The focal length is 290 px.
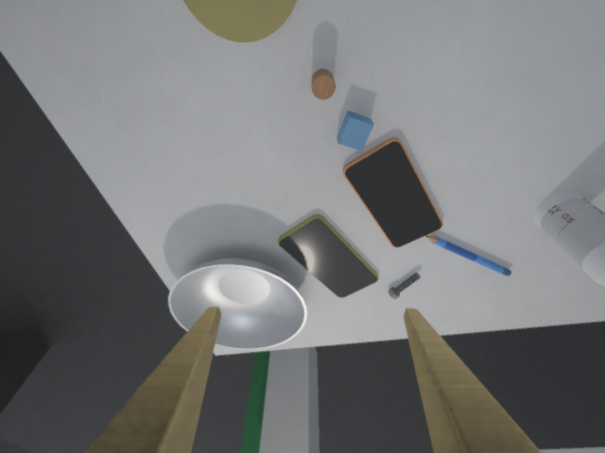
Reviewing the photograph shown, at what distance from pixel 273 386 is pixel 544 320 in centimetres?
160.2

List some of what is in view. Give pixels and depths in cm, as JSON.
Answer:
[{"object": "phone", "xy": [393, 192], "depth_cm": 33.4}, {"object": "cylinder", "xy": [322, 84], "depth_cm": 25.0}, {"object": "pen", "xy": [469, 255], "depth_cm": 38.9}, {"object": "bowl", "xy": [241, 302], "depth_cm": 46.6}, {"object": "bolt", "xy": [403, 285], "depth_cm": 42.6}, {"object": "block", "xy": [354, 130], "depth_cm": 28.1}]

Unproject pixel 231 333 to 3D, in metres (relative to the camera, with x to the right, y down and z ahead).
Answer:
(-0.115, 0.172, 0.472)

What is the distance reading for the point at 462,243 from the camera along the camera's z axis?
1.275ft

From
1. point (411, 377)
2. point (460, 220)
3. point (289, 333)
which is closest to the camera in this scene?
point (460, 220)

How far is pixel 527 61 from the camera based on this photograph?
260 millimetres

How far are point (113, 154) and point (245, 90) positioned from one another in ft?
0.54

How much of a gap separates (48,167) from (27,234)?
51.3 cm

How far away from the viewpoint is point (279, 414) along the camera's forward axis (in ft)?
5.33

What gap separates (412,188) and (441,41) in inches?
5.49

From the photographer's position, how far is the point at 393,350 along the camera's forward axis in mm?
2223

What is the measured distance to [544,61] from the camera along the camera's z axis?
260 millimetres

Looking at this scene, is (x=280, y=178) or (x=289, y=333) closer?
(x=280, y=178)

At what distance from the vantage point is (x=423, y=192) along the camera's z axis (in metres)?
0.33

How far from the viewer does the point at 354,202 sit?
353mm

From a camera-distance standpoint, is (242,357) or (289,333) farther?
(242,357)

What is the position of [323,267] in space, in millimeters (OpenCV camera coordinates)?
(30, 57, 409)

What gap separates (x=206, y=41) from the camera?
255mm
